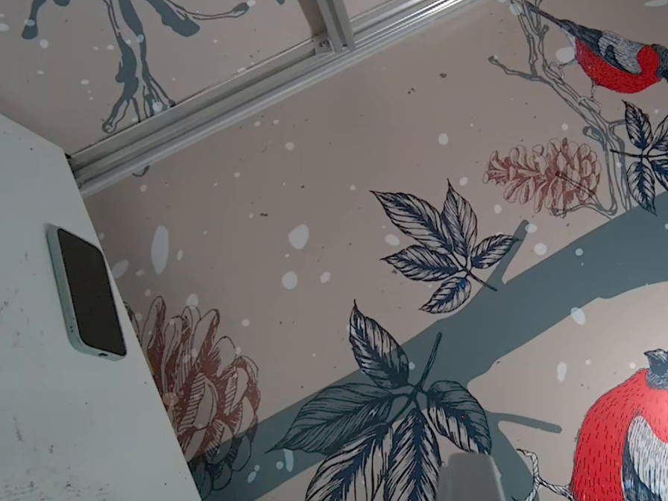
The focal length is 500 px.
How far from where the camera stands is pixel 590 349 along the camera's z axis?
62.4 cm

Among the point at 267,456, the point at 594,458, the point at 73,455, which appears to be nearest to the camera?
the point at 73,455

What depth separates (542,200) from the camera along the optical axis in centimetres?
68.6

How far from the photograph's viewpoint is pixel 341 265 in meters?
0.75

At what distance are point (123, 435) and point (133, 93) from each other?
1.401ft

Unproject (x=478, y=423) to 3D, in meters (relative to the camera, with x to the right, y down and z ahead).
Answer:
(0.197, 0.222, 0.650)

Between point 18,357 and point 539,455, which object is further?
point 539,455

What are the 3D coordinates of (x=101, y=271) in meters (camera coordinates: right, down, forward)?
(-0.270, 0.029, 0.718)

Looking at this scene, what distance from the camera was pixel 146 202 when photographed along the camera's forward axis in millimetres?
853

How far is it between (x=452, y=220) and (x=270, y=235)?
0.877ft

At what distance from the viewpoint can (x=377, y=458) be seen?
681 mm

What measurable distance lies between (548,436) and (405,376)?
8.36 inches

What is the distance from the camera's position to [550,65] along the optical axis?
733 mm

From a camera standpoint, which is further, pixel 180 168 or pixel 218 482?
pixel 180 168

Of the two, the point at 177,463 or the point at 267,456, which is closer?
the point at 177,463

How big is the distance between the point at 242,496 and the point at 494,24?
0.75 metres

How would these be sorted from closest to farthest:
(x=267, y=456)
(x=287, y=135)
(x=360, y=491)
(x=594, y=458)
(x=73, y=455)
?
(x=73, y=455) < (x=594, y=458) < (x=360, y=491) < (x=267, y=456) < (x=287, y=135)

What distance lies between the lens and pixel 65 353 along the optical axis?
1.993 feet

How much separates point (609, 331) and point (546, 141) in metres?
0.28

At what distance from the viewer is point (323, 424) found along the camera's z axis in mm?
711

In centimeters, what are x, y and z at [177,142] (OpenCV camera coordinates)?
(-21.5, -14.6, 85.6)

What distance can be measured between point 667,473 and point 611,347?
177 mm

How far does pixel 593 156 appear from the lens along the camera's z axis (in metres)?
0.68
